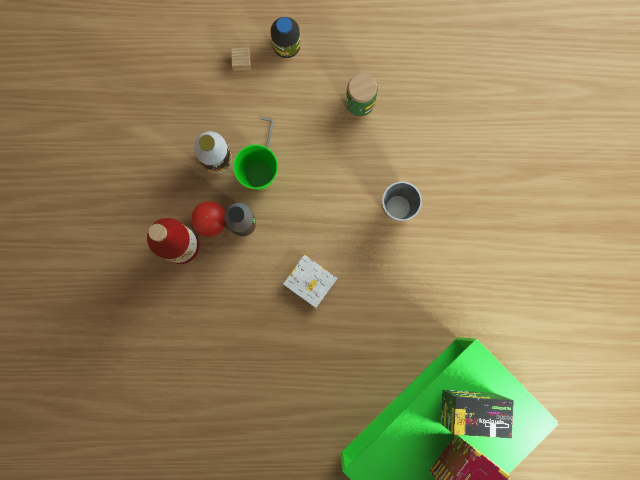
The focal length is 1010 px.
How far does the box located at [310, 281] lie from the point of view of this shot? 2.04 m
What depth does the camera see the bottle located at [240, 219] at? 1.91 m
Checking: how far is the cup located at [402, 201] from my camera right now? 2.08 m
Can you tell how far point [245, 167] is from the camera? 2.07 m
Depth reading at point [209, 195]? 2.09 m
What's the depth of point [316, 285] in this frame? 2.04 m
